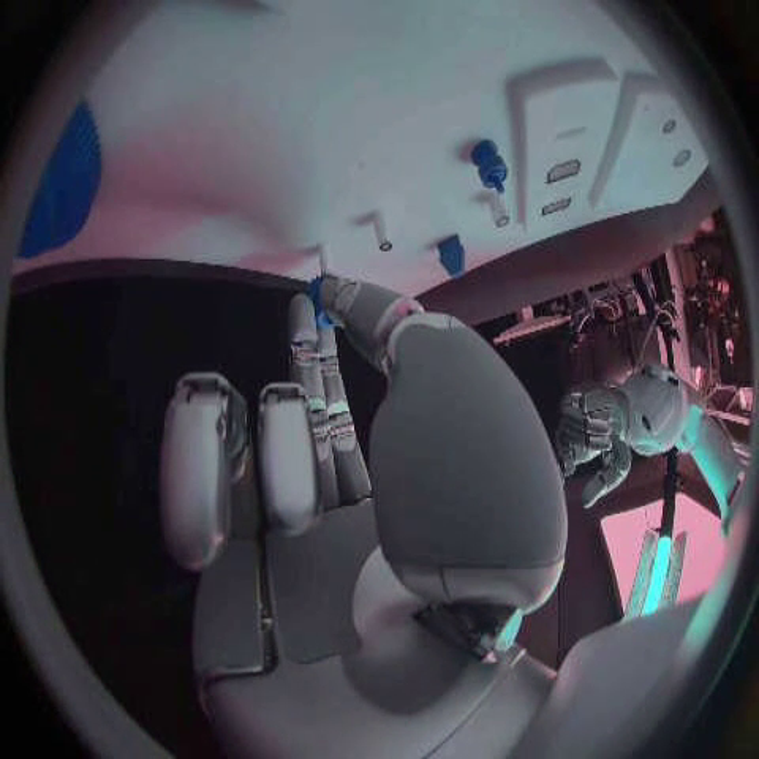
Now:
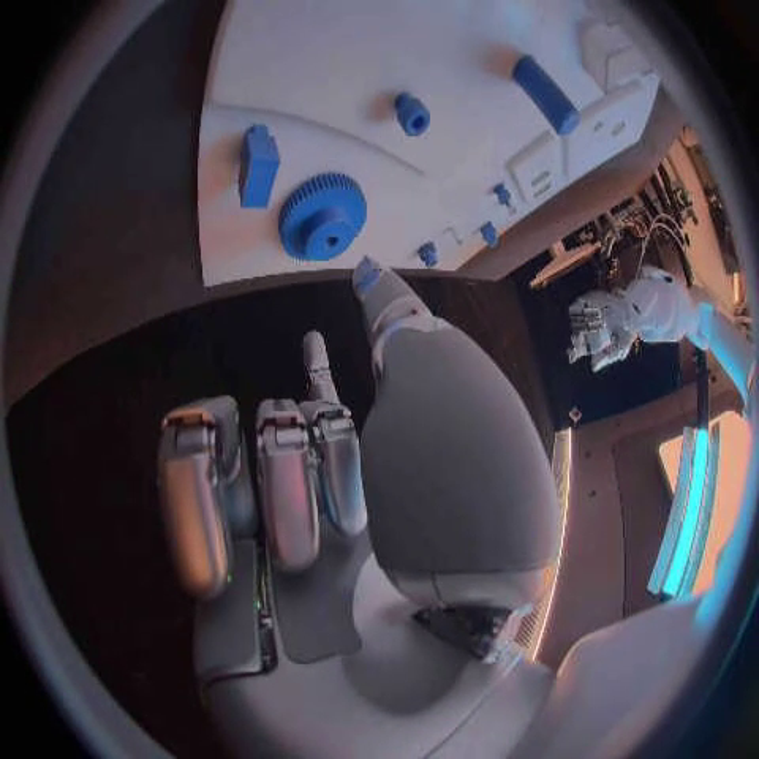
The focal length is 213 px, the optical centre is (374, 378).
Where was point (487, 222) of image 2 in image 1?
[454, 234]
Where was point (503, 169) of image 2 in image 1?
[501, 98]
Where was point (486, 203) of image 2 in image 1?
[453, 182]
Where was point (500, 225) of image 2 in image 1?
[474, 250]
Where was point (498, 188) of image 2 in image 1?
[484, 150]
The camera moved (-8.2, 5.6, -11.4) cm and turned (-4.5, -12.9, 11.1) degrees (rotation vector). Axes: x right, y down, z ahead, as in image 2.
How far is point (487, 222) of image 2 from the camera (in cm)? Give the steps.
Match in image 1: (454, 234)
Lens distortion: too large to triangulate
Estimated depth ~ 23.6 cm
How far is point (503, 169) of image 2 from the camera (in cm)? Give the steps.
Match in image 1: (501, 98)
Lens distortion: too large to triangulate
Estimated depth ~ 14.2 cm
